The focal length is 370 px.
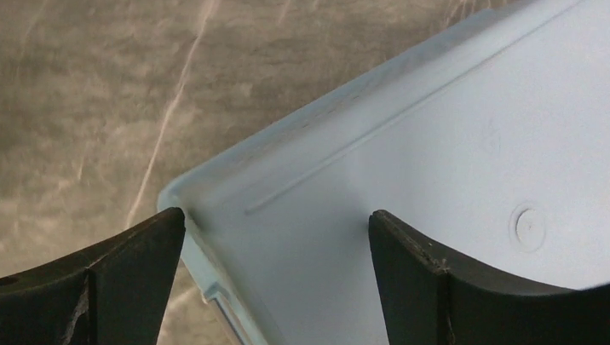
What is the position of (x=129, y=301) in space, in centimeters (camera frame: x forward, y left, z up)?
(9.8, 4.8, -3.5)

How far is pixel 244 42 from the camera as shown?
0.723ft

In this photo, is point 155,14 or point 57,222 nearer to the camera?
point 57,222

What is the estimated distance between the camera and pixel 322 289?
0.149 metres

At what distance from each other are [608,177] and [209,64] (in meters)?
0.235

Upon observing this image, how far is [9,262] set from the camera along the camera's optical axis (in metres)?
0.173

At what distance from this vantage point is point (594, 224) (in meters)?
0.207

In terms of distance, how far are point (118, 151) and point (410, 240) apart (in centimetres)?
15.9

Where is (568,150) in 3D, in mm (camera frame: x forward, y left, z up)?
(202, -141, 12)

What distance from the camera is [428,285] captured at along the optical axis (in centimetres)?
8.7

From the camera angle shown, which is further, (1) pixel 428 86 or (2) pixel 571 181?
(2) pixel 571 181

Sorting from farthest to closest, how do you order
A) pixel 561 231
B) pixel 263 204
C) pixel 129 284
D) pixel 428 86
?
pixel 561 231 → pixel 428 86 → pixel 263 204 → pixel 129 284

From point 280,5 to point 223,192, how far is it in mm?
146

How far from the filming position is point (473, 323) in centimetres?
6.6

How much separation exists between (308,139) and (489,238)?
104 mm

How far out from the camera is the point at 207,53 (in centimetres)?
21.2

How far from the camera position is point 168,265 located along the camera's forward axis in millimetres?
129

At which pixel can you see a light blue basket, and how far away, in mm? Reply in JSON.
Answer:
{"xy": [433, 163], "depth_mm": 172}
